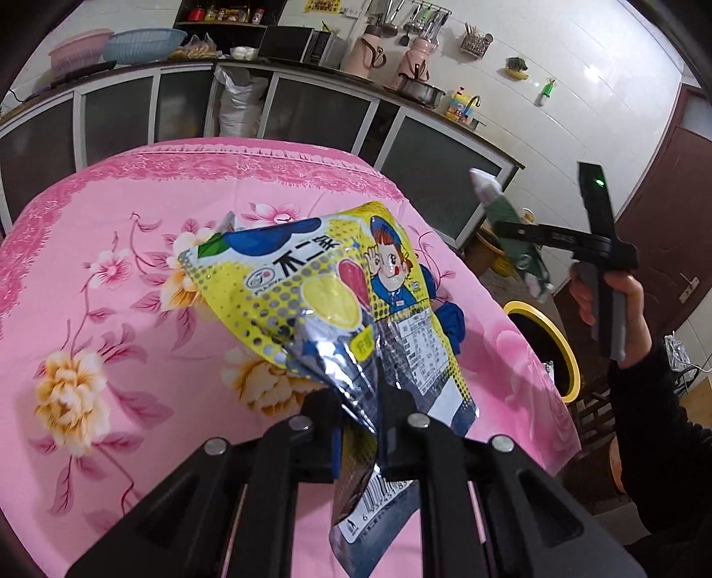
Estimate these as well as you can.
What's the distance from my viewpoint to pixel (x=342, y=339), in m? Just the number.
0.092
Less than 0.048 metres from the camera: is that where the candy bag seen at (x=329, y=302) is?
No.
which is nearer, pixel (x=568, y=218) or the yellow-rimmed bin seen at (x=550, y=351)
yellow-rimmed bin seen at (x=550, y=351)
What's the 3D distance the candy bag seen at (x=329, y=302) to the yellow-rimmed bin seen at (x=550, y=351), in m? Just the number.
0.700
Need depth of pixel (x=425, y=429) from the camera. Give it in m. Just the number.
0.072
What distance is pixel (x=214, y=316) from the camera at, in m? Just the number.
0.230
